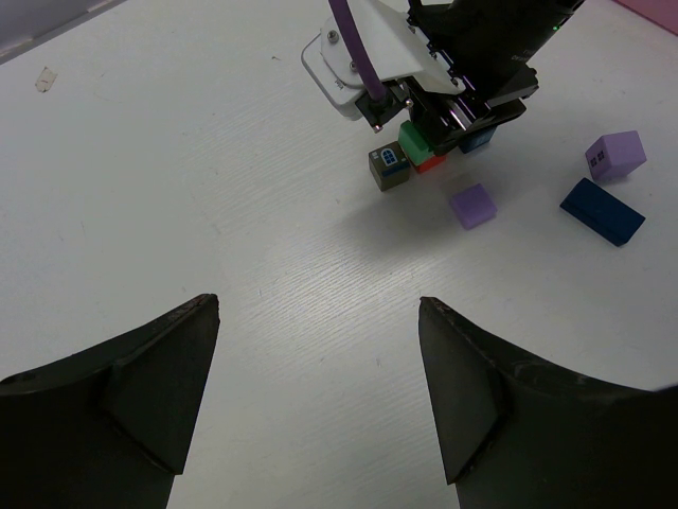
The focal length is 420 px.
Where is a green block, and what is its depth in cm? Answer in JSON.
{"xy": [413, 142], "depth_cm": 33.8}
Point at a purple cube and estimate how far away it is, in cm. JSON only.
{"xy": [616, 154], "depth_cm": 34.7}
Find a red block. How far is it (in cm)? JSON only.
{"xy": [429, 164], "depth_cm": 38.5}
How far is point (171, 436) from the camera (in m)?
0.108
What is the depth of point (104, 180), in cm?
42.9
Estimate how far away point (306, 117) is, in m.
0.421
